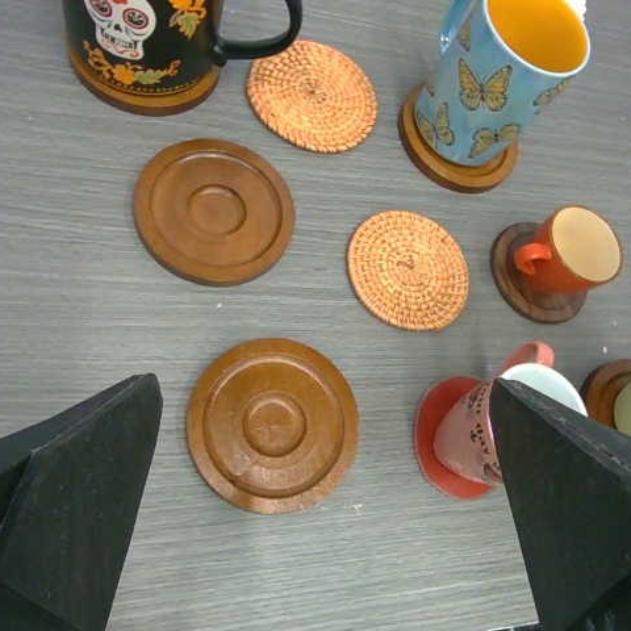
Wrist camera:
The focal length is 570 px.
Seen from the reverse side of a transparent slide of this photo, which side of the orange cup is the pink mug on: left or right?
right

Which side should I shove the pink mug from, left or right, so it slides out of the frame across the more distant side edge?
right

